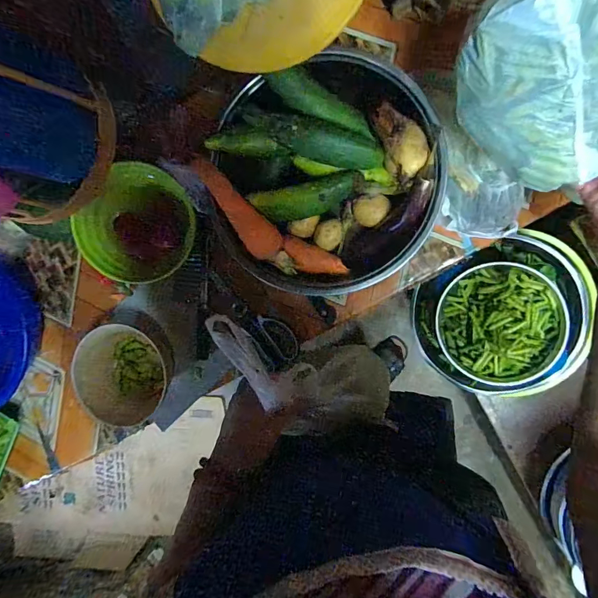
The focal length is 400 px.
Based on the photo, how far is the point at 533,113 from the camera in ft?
1.058

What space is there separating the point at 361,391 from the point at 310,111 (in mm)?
356

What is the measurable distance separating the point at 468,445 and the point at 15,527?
1.669 m

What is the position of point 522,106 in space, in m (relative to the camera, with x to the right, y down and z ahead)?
(0.192, -0.164, 0.323)

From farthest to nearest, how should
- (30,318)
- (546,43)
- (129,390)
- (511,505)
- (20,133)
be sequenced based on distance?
(511,505) → (30,318) → (129,390) → (20,133) → (546,43)

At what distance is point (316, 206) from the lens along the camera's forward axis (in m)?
0.506

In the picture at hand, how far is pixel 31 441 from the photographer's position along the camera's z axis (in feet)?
2.414

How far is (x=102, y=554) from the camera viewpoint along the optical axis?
1.589 meters

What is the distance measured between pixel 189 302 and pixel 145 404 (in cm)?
19.9

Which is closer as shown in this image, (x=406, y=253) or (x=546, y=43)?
(x=546, y=43)

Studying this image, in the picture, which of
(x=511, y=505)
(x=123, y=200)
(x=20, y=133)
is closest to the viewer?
(x=20, y=133)

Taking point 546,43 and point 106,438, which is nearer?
point 546,43

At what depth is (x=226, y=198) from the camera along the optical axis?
0.505 metres

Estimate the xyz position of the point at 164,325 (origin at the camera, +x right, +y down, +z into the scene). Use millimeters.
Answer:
(-210, 41, 648)

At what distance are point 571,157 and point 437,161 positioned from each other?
0.147 meters

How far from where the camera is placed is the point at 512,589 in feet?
0.722

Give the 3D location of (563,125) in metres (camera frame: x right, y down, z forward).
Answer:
(0.223, -0.146, 0.317)

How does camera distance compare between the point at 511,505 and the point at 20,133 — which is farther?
the point at 511,505

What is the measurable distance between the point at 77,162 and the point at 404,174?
356mm

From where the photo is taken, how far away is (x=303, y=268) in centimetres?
51.5

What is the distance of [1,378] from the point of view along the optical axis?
824mm

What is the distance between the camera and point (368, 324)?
1.247 meters

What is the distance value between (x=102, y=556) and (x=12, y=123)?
173.2 centimetres
